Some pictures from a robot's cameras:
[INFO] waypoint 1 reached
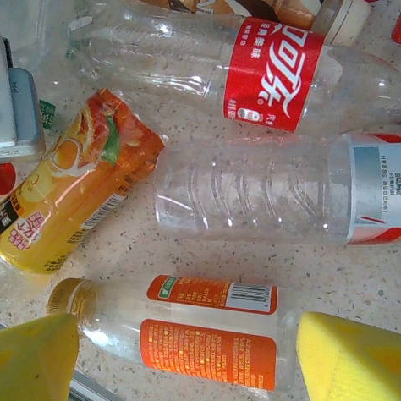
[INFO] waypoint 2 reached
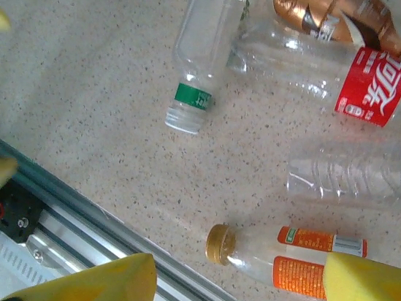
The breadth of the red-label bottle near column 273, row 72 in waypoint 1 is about 0.046 m.
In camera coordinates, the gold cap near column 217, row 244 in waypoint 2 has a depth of 0.282 m.
